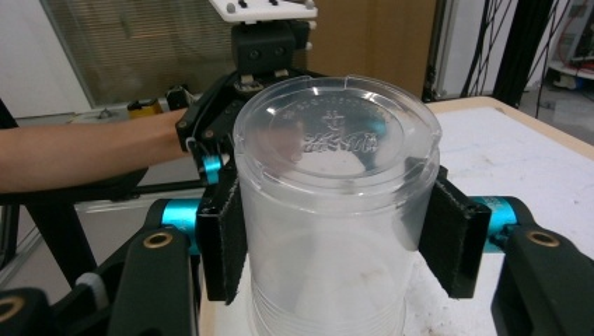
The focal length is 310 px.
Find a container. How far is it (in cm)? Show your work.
Location: (336, 136)
Edge pixels: (244, 206), (426, 206)
Apparent size = 426 − 244 = 182 px
True size ≈ 4.7 cm
Distance from the camera = focal length × true size / apparent size = 310 × 4.7 / 182 = 8.0 cm
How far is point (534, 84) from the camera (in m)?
2.082
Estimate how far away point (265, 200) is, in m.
0.074
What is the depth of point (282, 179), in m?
0.069
